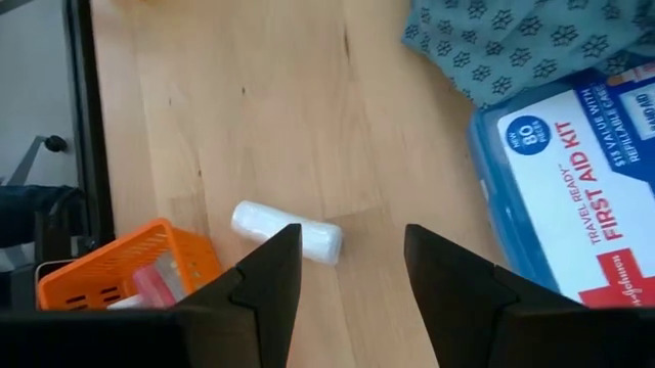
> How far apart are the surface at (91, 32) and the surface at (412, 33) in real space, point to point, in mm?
304 millimeters
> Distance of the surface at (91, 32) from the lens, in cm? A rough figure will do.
32 centimeters
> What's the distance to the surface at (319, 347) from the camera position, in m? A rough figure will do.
0.23 meters
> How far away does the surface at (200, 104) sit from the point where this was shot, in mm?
277 millimeters
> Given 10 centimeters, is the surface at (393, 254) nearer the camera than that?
no
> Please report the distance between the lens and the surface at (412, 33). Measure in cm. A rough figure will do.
22 centimeters
